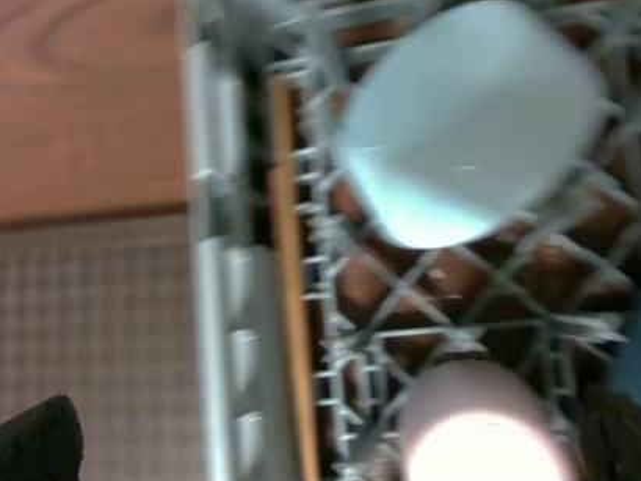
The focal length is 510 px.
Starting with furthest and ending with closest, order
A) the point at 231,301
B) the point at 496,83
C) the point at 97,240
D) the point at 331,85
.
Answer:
1. the point at 97,240
2. the point at 331,85
3. the point at 231,301
4. the point at 496,83

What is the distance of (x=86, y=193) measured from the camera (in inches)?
14.39

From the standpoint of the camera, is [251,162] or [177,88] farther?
[177,88]

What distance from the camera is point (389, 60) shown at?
23.8cm

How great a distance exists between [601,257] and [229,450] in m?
0.211

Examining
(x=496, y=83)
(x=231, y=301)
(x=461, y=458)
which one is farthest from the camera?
(x=231, y=301)

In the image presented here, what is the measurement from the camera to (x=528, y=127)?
0.660 ft

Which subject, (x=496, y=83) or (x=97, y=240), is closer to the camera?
(x=496, y=83)

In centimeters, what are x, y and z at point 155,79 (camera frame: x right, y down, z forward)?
(-11.8, -11.6, 36.7)

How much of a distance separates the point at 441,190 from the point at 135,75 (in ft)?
0.867

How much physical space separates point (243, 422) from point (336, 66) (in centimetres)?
21.8

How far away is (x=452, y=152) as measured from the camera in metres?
0.208

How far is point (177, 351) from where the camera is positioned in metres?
0.332

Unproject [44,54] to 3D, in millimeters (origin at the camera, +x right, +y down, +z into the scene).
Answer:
(-212, -143, 391)

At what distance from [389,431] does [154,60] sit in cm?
29.8

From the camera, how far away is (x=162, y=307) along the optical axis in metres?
0.339

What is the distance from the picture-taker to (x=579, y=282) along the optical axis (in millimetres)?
275

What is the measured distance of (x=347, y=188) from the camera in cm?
30.8

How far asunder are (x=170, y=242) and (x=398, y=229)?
177 millimetres

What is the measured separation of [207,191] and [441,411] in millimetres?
138

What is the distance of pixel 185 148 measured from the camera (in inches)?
13.91

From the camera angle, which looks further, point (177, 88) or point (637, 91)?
point (177, 88)

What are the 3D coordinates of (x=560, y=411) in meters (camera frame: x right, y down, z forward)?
(0.126, 0.090, 0.265)
